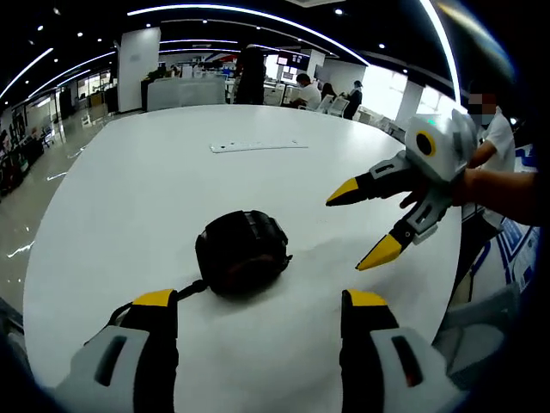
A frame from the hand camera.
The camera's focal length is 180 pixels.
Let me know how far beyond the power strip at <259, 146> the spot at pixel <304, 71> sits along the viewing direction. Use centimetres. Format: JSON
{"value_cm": 225.8}
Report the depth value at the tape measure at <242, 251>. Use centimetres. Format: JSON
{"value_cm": 14.0}
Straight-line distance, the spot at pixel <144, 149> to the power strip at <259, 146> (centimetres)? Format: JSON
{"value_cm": 31.3}
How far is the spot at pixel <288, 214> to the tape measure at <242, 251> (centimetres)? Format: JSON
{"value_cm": 16.3}
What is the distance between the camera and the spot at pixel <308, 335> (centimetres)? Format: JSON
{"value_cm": 15.8}
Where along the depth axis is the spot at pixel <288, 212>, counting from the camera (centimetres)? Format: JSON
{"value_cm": 29.4}
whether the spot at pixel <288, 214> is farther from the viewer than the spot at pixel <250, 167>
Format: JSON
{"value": false}
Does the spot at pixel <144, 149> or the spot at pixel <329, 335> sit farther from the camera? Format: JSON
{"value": "spot at pixel <144, 149>"}
